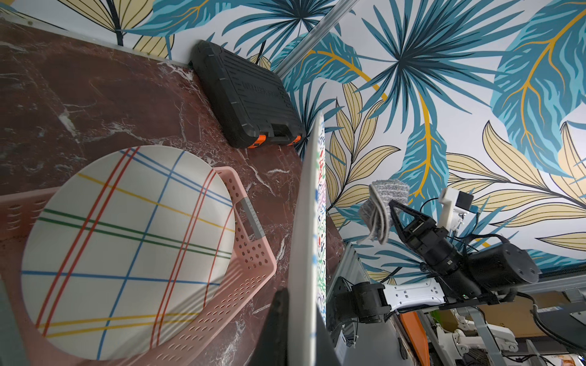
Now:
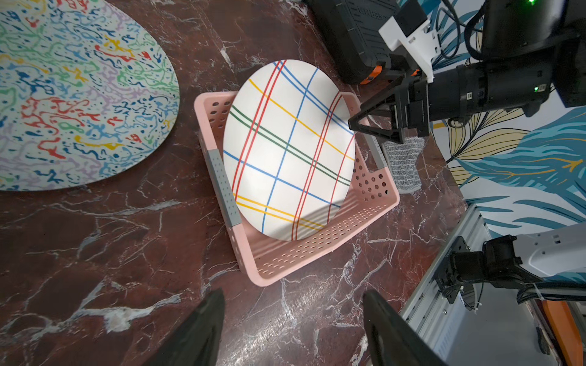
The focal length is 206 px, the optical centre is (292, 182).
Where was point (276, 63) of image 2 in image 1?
[124, 151]
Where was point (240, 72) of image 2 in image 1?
[91, 142]
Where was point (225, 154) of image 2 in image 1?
[27, 274]
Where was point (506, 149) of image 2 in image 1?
[364, 199]
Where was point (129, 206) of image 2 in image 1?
out of view
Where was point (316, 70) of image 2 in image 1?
[184, 151]
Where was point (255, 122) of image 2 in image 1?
[89, 219]
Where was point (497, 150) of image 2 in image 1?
[359, 199]
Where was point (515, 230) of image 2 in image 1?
[377, 261]
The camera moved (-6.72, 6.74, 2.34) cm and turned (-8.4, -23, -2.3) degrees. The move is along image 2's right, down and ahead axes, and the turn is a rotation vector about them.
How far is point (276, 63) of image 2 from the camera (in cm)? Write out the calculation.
In image 1: (124, 151)
Lens distortion: small, but non-square pixels can throw off triangulation
Depth by eye ~ 27.5 cm
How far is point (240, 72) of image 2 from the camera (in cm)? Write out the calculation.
In image 1: (91, 142)
Lens distortion: small, but non-square pixels can throw off triangulation
Depth by eye ~ 37.3 cm
